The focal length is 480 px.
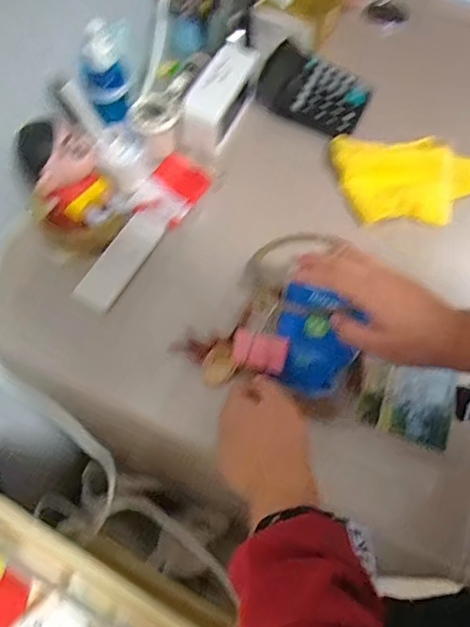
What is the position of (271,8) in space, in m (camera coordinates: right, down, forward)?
(0.050, -0.419, 0.667)

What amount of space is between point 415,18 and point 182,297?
602 mm

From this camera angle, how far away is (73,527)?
0.70 m

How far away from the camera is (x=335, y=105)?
0.65m

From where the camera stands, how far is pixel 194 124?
0.57 metres

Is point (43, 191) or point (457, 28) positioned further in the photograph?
point (457, 28)

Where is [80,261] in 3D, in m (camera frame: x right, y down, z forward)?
(-0.178, -0.059, 0.559)

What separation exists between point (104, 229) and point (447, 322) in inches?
13.85

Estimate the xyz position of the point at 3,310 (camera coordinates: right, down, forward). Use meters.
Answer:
(-0.242, -0.003, 0.507)

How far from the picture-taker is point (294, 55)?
665 mm

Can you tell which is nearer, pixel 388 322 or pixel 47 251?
pixel 388 322

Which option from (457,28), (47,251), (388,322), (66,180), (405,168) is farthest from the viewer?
(457,28)

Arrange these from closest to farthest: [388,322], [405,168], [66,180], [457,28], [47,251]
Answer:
[388,322], [66,180], [47,251], [405,168], [457,28]

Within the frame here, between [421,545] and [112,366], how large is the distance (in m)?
0.49

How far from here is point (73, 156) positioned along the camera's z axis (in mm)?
465

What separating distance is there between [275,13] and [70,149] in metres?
0.39

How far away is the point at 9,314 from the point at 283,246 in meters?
0.31

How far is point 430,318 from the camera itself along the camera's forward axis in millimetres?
382

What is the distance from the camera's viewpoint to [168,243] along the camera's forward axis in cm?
56.1

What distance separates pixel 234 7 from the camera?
26.70 inches

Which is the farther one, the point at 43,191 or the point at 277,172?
the point at 277,172

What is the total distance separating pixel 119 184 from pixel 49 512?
49.9cm

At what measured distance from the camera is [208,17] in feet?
2.19
